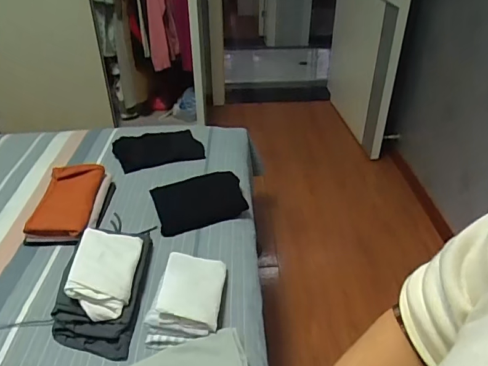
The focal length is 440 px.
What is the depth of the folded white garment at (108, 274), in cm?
100.2
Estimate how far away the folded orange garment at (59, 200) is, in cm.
125.4
